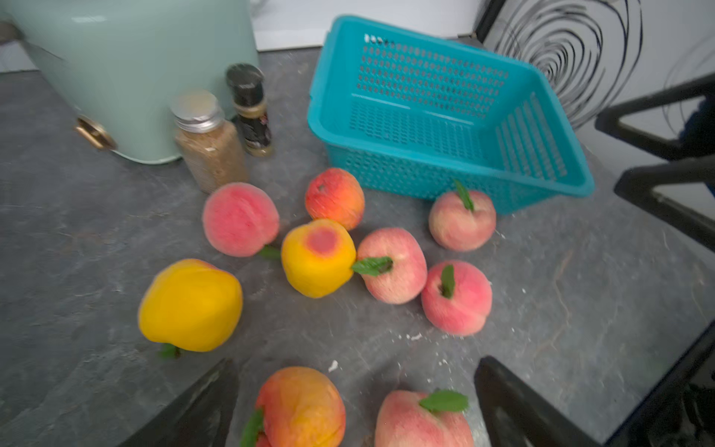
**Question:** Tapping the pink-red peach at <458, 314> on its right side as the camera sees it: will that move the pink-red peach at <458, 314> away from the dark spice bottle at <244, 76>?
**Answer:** No

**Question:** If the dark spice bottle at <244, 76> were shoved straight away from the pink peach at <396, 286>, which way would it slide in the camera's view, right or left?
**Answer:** Left

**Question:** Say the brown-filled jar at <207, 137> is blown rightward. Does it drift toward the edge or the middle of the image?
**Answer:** The middle

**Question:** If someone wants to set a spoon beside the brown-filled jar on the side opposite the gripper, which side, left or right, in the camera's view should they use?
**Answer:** Left

